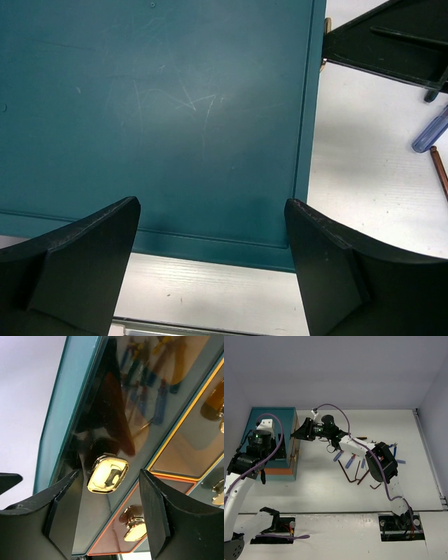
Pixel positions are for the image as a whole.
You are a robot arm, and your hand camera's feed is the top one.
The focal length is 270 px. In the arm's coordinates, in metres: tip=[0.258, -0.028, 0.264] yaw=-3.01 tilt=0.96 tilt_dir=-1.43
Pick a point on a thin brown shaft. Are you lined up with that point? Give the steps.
Thin brown shaft: at (440, 170)
Where the gripper would land if it went straight down: (212, 202)
Error right in the image ≈ 0.314 m
Error up in the image ≈ 0.039 m
Image right, in the arm's axes = (cos(yaw), sin(yaw)) = (cos(-3.01), sin(-3.01)) = (-0.991, -0.131)
Image up, in the arm's axes = (-sin(yaw), cos(yaw)) = (0.131, -0.991)
Move = error right · image right + error up · image up = 0.314 · (-0.991, -0.131) + 0.039 · (0.131, -0.991) = (-0.306, -0.080) m
Target = tip + move = (0.258, -0.028) + (-0.306, -0.080) = (-0.048, -0.108) m
Length of the move = √((-0.306)² + (-0.080)²) = 0.316 m
Lined up (within 0.02 m)? 0.316 ≥ 0.02, so no
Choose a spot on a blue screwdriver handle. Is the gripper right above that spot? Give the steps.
Blue screwdriver handle: at (431, 129)
Where the gripper would land if it went straight down: (212, 202)
Error right in the image ≈ 0.298 m
Error up in the image ≈ 0.098 m
Image right, in the arm's axes = (cos(yaw), sin(yaw)) = (cos(-3.01), sin(-3.01)) = (-0.991, -0.131)
Image up, in the arm's axes = (-sin(yaw), cos(yaw)) = (0.131, -0.991)
Move = error right · image right + error up · image up = 0.298 · (-0.991, -0.131) + 0.098 · (0.131, -0.991) = (-0.282, -0.136) m
Target = tip + move = (0.258, -0.028) + (-0.282, -0.136) = (-0.024, -0.164) m
Length of the move = √((-0.282)² + (-0.136)²) = 0.313 m
Lined up (within 0.02 m)? 0.313 ≥ 0.02, so no
